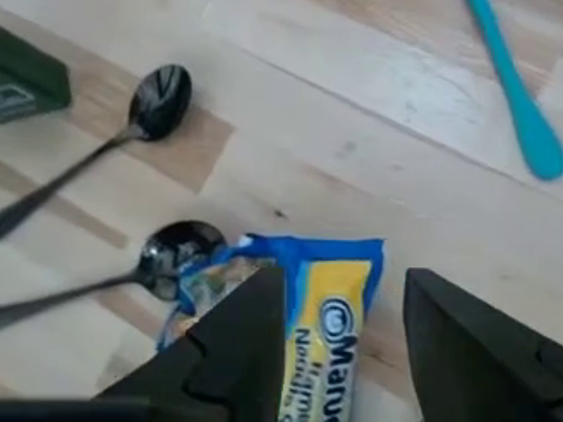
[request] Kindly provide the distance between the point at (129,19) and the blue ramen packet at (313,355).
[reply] My estimate is 0.241 meters.
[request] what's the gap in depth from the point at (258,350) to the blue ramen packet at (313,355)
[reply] The blue ramen packet at (313,355) sits 0.195 meters further back.
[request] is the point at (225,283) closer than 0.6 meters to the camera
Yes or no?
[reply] Yes.
